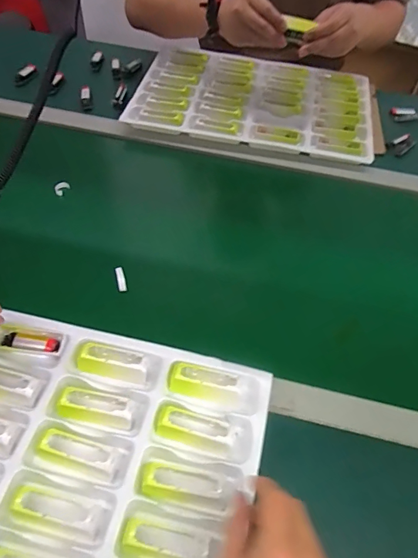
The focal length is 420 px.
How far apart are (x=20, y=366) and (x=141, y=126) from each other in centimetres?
49.1

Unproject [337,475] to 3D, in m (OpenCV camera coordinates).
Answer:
(0.147, 0.224, 0.480)

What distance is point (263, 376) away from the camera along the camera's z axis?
47.9 centimetres

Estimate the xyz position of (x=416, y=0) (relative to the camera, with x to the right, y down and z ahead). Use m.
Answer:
(0.875, -1.175, 1.780)

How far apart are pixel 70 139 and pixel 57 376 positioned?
18.95 inches

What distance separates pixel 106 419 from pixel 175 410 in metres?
0.073

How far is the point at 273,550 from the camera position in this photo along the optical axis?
11.52 inches

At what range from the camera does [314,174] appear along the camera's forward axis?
748mm

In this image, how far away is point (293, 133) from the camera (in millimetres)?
767

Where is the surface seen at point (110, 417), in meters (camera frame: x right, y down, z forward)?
(-0.104, 0.145, 0.444)

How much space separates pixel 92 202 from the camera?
2.287 feet

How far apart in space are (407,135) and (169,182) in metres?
0.462

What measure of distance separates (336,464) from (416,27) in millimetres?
2003

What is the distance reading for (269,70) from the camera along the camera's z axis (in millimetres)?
905

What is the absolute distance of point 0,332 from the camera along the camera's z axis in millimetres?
488

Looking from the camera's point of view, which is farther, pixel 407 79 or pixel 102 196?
pixel 407 79

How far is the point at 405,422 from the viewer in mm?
476

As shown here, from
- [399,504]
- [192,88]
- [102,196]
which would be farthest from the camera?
[192,88]

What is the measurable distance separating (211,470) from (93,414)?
0.133 meters

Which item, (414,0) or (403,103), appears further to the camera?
(414,0)

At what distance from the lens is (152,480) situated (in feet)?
1.318

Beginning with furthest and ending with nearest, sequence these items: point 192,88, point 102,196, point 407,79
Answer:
point 407,79, point 192,88, point 102,196
